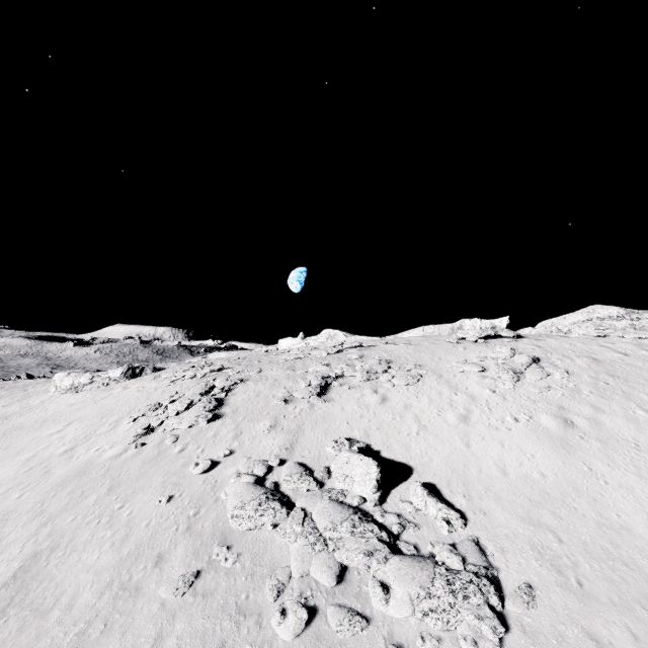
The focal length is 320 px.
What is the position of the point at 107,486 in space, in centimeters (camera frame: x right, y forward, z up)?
(-998, 1496, -750)

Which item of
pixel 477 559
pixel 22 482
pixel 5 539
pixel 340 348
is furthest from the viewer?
pixel 340 348

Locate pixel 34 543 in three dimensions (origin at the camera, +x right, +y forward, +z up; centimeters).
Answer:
(-1100, 1233, -834)

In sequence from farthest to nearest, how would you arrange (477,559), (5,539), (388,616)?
(5,539)
(477,559)
(388,616)

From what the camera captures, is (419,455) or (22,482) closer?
(419,455)

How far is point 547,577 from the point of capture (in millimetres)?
9188

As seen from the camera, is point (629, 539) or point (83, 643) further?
point (629, 539)

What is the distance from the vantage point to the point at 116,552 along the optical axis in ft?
37.2

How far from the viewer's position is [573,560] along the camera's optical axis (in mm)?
9586

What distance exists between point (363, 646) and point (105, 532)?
1022cm

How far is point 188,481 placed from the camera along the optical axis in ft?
47.5

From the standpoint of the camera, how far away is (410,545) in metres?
10.4

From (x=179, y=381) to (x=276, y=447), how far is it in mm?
17341

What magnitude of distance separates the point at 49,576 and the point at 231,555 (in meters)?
6.14

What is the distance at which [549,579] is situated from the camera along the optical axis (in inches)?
359

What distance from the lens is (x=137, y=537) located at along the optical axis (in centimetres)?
1187

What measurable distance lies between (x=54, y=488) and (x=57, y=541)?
184 inches

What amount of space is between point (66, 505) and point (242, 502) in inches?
331

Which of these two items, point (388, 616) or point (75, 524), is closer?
point (388, 616)

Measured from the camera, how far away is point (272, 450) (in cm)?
1600

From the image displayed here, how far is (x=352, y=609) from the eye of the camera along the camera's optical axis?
8.80 meters

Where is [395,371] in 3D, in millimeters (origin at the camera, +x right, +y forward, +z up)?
(5022, 22797, -3313)

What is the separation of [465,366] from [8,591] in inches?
922
